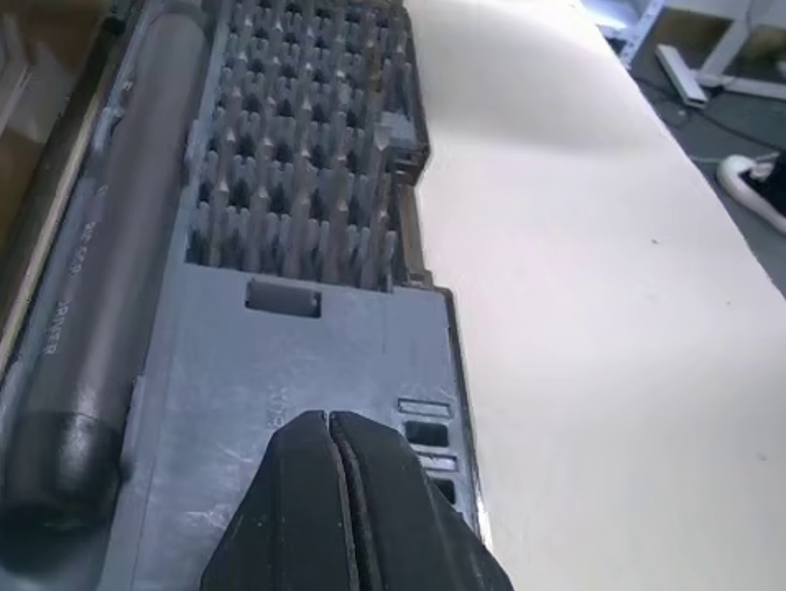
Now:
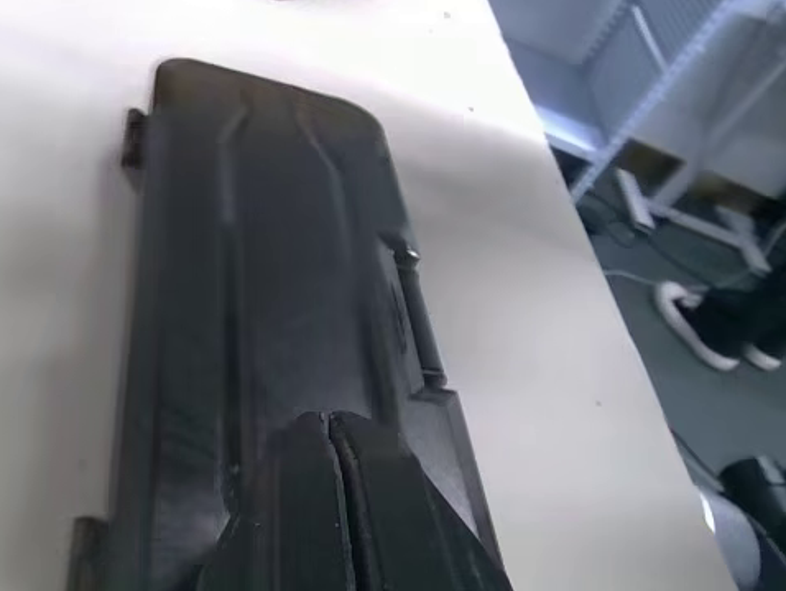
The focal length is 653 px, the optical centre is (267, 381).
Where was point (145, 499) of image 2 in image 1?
moved
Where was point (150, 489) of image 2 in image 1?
moved
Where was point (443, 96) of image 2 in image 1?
out of view
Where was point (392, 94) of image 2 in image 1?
out of view
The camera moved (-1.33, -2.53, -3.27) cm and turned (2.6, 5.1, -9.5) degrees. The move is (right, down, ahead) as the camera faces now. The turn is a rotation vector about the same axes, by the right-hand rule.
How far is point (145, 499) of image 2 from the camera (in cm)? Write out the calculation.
In image 1: it moved, so can't triangulate
Depth ≈ 10.7 cm
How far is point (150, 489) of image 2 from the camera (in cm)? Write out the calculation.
In image 1: it moved, so can't triangulate
Depth ≈ 10.7 cm
